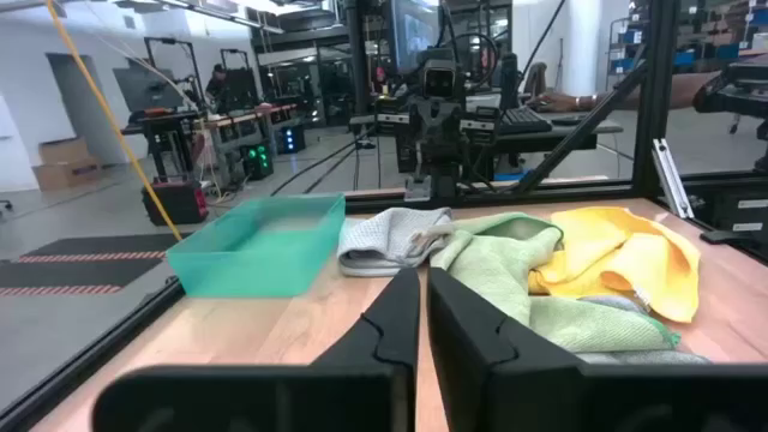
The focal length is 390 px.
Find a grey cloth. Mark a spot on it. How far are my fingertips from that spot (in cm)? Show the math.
Where the fingertips would meet: at (422, 287), depth ~ 11.0 cm
Grey cloth: at (388, 241), depth ~ 55.8 cm
Ahead = object depth - fingertip depth = 55.8 - 11.0 = 44.8 cm
Right of the fingertips ~ -0.8 cm
Down from the fingertips ~ 1.2 cm
Straight-line distance = sqrt(ahead**2 + right**2 + down**2) = sqrt(44.8**2 + (-0.8)**2 + 1.2**2) = 44.8 cm
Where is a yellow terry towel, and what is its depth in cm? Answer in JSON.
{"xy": [625, 257], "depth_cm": 43.2}
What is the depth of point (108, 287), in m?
2.581
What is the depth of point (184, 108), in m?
4.328
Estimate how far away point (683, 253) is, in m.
0.436
